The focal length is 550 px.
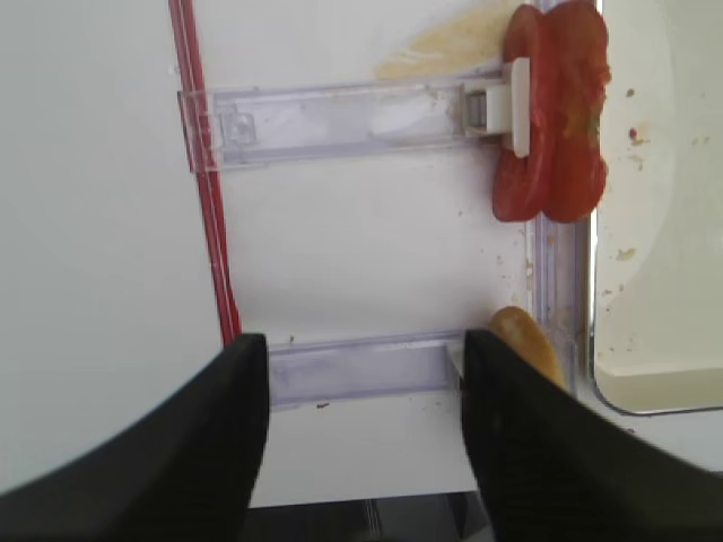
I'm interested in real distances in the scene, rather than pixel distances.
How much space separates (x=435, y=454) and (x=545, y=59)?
221 mm

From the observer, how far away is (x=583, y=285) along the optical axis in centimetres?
29.3

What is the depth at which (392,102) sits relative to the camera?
0.883 feet

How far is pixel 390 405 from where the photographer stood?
1.026ft

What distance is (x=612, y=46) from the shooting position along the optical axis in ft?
0.866

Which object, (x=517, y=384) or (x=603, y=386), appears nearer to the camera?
(x=517, y=384)

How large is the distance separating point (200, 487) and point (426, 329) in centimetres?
23.2

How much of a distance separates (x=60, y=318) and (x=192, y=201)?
9.7 cm

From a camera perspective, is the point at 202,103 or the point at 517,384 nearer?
the point at 517,384

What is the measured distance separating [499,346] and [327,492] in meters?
0.257

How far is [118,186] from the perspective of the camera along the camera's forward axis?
0.277 meters

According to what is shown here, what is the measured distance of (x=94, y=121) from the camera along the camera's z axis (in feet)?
0.882

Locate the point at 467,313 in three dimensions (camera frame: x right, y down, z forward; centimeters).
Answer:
(5.6, 3.7, 29.8)

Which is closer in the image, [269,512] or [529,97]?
[529,97]

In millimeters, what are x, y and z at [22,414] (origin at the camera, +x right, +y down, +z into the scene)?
(-189, 94, 309)

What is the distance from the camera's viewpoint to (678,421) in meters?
0.319

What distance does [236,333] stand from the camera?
299 millimetres
